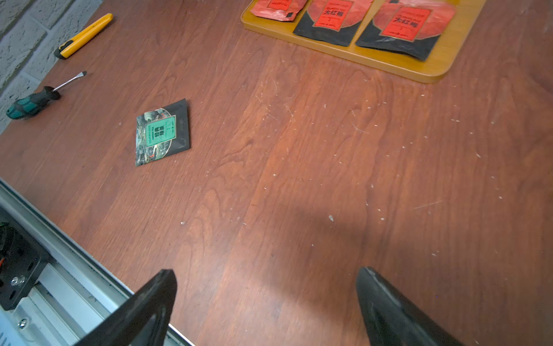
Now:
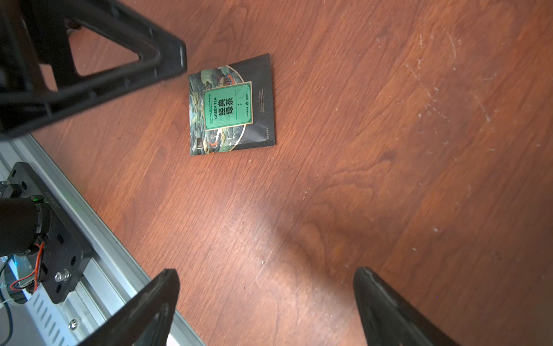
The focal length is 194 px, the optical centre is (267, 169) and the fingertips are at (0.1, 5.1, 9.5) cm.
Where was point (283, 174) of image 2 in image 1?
[195, 164]
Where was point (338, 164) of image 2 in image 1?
[225, 152]
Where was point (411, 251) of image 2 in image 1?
[264, 190]
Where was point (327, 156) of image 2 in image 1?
[219, 148]
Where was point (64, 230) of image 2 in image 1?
[24, 244]
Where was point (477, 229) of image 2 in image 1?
[292, 169]
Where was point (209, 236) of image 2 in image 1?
[146, 216]
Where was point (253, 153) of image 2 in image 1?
[177, 156]
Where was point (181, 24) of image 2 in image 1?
[135, 88]
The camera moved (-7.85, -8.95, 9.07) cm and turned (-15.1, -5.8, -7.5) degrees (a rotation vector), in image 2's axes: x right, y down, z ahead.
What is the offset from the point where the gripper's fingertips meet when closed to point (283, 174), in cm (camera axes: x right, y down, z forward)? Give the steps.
Same point in image 1: (195, 164)
Lens distortion: small
Without the rotation = (195, 164) rotated by (15.1, 5.8, 7.5) degrees = (218, 104)
Disparity in y = 104 − 174 = -70 px
Pixels from centre = 104 − 169 = -65 px
Depth = (focal length × move down − pixels from centre × move ahead) ÷ disparity = (194 × (-8.95) − (-65) × 9.07) ÷ (-70) = (-1736.3 − (-589.55)) ÷ (-70) = -1146.75 ÷ (-70) = 16.4 cm
Right of the camera = (x − centre x) × depth ÷ focal length = (283 − 267) × 16.4 ÷ 194 = 1.4 cm
Down from the camera = (y − centre y) × depth ÷ focal length = (174 − 169) × 16.4 ÷ 194 = 0.4 cm
Offset = (right, down, depth) − fingertips = (1.4, 0.4, 16.4) − (0.1, 5.1, 9.5) = (1.3, -4.7, 6.9) cm
Would closing now pinch that exact spot? no
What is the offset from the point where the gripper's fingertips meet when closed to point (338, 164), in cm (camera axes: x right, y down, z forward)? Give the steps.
Same point in image 1: (225, 152)
Lens distortion: small
Without the rotation = (225, 152) rotated by (15.1, 5.8, 7.5) degrees = (249, 94)
Disparity in x = 249 − 338 = -89 px
Pixels from centre = 249 − 267 = -18 px
Depth = (focal length × move right − pixels from centre × move ahead) ÷ disparity = (194 × (-7.85) − (-18) × 9.07) ÷ (-89) = (-1522.9 − (-163.26)) ÷ (-89) = -1359.64 ÷ (-89) = 15.3 cm
Right of the camera = (x − centre x) × depth ÷ focal length = (338 − 267) × 15.3 ÷ 194 = 5.6 cm
Down from the camera = (y − centre y) × depth ÷ focal length = (164 − 169) × 15.3 ÷ 194 = -0.4 cm
Offset = (right, down, depth) − fingertips = (5.6, -0.4, 15.3) − (0.1, 5.1, 9.5) = (5.5, -5.5, 5.8) cm
Would closing now pinch that exact spot? no
